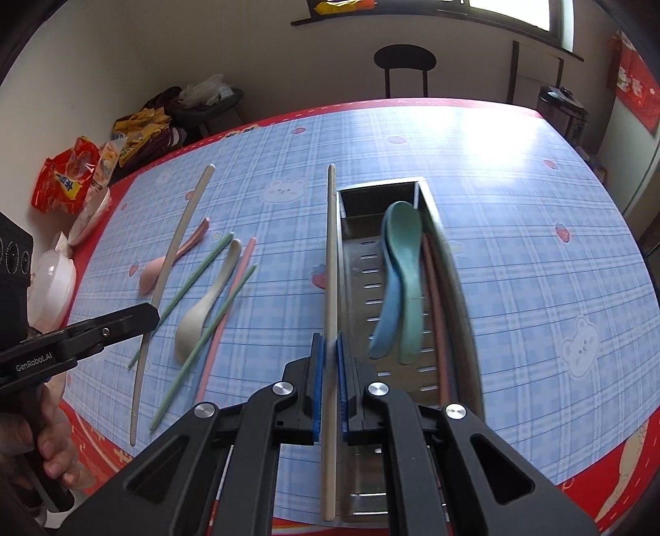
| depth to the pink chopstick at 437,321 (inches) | 7.8 |
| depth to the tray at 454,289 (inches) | 6.7 |
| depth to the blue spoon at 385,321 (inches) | 7.6 |
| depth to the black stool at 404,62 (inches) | 27.3 |
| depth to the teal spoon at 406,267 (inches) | 8.3 |
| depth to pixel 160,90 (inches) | 32.8 |
